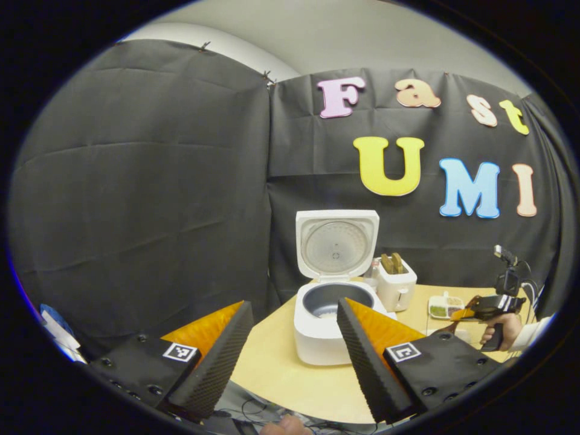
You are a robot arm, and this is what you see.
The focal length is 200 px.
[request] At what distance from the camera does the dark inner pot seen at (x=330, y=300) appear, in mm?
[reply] approx. 611 mm
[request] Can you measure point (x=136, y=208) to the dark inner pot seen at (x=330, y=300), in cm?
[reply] approx. 81 cm
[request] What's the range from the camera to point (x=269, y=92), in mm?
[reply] approx. 1184 mm
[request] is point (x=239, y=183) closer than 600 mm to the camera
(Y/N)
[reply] N
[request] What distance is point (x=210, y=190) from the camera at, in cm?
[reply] approx. 85 cm
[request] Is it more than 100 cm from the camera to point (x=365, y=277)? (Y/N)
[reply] N
